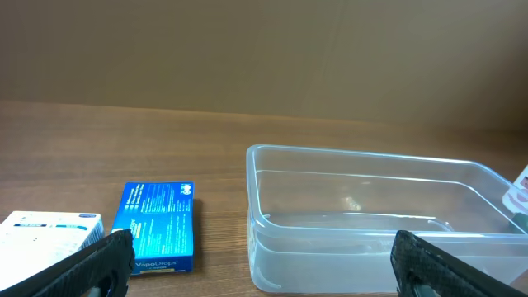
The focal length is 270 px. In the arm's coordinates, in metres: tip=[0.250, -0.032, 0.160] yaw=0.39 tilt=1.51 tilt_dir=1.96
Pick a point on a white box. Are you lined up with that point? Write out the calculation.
White box: pixel (45, 238)
Spot straight below the gripper: below the picture
Gap right in the picture: about -0.173 m
Gap up in the picture: about 0.094 m
Picture right, in the arm's axes = (cos(yaw), sin(yaw)) = (cos(0.39), sin(0.39)) = (0.925, 0.380)
Picture up, in the arm's axes = (-sin(yaw), cos(yaw)) = (-0.380, 0.925)
Move = gap right * picture right + gap up * picture up = -0.173 * (0.925, 0.380) + 0.094 * (-0.380, 0.925) = (-0.196, 0.021) m
Goal = tip + move = (0.250, -0.032) + (-0.196, 0.021) = (0.054, -0.011) m
Length of the move = sqrt((-0.196)^2 + 0.021^2) = 0.197 m
Lined up (within 0.02 m)? 0.197 >= 0.02, so no
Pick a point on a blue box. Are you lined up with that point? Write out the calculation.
Blue box: pixel (158, 226)
Spot straight below the gripper: below the picture
Gap right in the picture: about -0.088 m
Gap up in the picture: about 0.129 m
Picture right, in the arm's axes = (cos(yaw), sin(yaw)) = (cos(0.39), sin(0.39)) = (0.925, 0.380)
Picture up, in the arm's axes = (-sin(yaw), cos(yaw)) = (-0.380, 0.925)
Move = gap right * picture right + gap up * picture up = -0.088 * (0.925, 0.380) + 0.129 * (-0.380, 0.925) = (-0.130, 0.086) m
Goal = tip + move = (0.250, -0.032) + (-0.130, 0.086) = (0.120, 0.054) m
Length of the move = sqrt((-0.130)^2 + 0.086^2) = 0.156 m
Lined up (within 0.02 m)? 0.156 >= 0.02, so no
